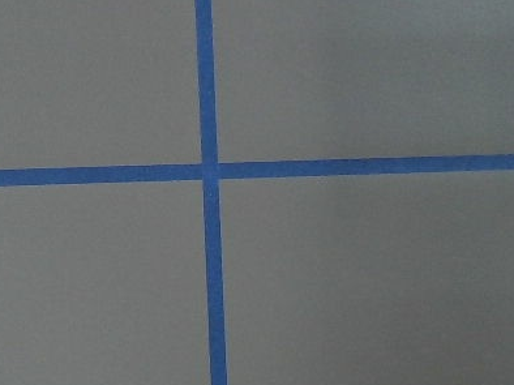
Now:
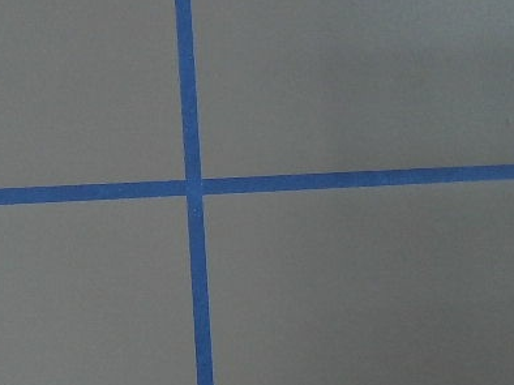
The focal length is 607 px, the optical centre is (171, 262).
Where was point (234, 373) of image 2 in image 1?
[247, 360]
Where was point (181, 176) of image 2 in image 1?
[198, 160]
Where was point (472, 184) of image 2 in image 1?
[491, 174]
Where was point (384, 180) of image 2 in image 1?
[402, 168]
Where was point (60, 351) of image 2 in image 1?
[72, 335]
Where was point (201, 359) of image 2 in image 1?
[214, 345]
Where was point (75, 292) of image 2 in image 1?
[87, 276]
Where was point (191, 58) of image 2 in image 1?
[209, 39]
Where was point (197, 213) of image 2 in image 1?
[213, 198]
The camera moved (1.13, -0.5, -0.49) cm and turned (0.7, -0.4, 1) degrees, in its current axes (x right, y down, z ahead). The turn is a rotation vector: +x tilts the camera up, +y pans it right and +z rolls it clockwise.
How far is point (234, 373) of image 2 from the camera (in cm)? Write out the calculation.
Match in image 1: (247, 360)
Lens distortion: small
Corrected for the turn = (247, 360) rotated by (-0.7, 0.4, -1) degrees = (253, 366)
Parallax in x = 253 - 234 = 19 px
Pixels from centre = 253 - 171 = 82 px
Depth = (focal length * move right - pixels from centre * move ahead) / parallax = (607 * 1.13 - 82 * (-0.49)) / 19 = (685.91 - (-40.18)) / 19 = 726.09 / 19 = 38.2 cm
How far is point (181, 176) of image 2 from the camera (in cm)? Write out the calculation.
Match in image 1: (198, 160)
Lens distortion: small
Corrected for the turn = (198, 160) rotated by (-0.7, 0.4, -1) degrees = (200, 167)
Parallax in x = 200 - 181 = 19 px
Pixels from centre = 200 - 171 = 29 px
Depth = (focal length * move right - pixels from centre * move ahead) / parallax = (607 * 1.13 - 29 * (-0.49)) / 19 = (685.91 - (-14.21)) / 19 = 700.12 / 19 = 36.8 cm
